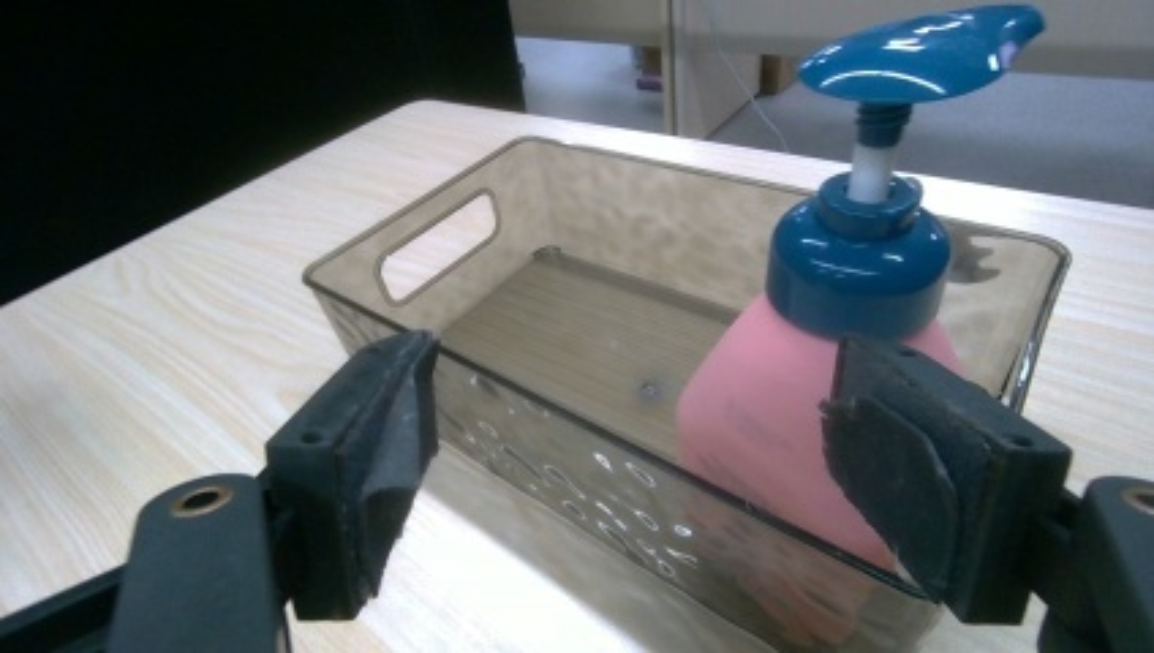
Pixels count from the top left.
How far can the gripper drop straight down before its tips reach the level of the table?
13.4 cm.

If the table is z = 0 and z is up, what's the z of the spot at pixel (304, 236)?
0.0 cm.

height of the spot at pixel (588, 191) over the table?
5.1 cm.

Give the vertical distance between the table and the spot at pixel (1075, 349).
0.0 cm.

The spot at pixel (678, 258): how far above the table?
2.2 cm.

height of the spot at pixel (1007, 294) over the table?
5.3 cm.

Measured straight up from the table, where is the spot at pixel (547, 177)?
5.5 cm.

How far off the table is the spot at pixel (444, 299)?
1.9 cm.

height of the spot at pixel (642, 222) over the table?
3.8 cm.

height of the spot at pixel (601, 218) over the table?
3.5 cm.

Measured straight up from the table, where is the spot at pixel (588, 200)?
4.5 cm.

